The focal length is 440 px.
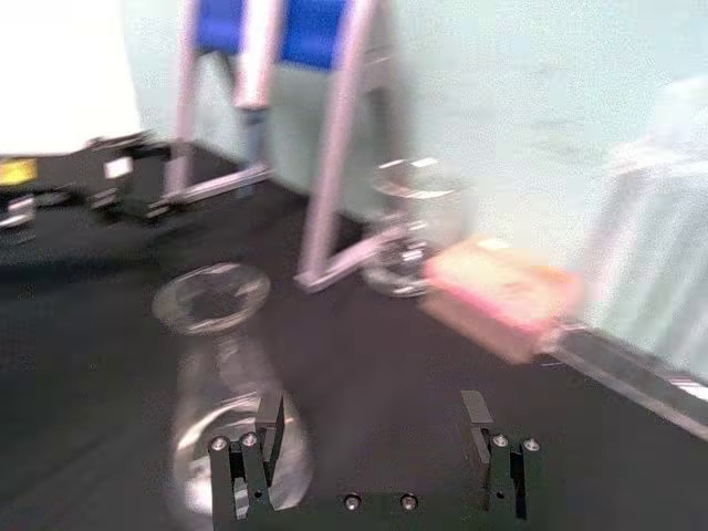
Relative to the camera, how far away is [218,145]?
31.46 inches

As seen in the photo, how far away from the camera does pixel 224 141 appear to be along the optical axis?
78.3cm

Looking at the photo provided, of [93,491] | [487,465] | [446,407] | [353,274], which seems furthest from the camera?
[353,274]

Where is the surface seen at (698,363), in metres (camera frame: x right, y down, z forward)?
(0.294, 0.083, 0.365)

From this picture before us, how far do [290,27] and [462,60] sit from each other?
0.169 meters

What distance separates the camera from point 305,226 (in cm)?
57.1

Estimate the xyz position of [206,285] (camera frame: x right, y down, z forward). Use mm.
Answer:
(-78, 11, 235)

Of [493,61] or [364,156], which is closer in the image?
[493,61]

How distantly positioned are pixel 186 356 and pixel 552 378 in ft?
1.016

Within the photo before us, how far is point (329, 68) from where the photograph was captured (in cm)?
39.7

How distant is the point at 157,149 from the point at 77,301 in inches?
6.55

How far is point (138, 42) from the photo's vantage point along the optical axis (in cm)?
87.6

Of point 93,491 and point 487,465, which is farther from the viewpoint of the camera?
point 93,491

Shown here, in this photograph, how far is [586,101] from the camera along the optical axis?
351 millimetres

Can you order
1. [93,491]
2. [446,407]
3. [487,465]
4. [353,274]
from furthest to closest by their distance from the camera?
[353,274]
[446,407]
[93,491]
[487,465]

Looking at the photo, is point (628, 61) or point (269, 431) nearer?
point (269, 431)

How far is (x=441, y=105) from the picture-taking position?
44.7 cm

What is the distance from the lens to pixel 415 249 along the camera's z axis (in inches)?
16.68

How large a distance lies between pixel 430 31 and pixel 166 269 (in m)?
0.368

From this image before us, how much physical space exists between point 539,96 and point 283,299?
301 mm

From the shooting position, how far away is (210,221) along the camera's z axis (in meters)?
0.570

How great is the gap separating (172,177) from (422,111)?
34.6 centimetres

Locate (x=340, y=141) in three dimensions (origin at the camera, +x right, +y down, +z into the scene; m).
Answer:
(-0.010, -0.112, 0.392)
